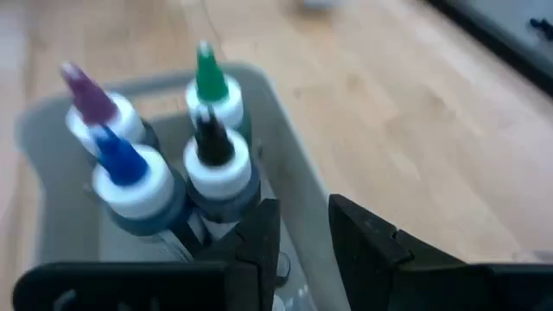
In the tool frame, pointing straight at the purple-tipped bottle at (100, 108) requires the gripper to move up.
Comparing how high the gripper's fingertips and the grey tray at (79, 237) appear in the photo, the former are higher.
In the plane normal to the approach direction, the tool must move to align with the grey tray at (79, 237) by 13 centimeters left and 5 centimeters down.
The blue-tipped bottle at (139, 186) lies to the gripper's left.
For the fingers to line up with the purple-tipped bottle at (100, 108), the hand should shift 8 centimeters left.
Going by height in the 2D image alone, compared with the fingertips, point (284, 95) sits higher.
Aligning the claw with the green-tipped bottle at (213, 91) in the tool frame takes 4 centimeters left and 4 centimeters up.
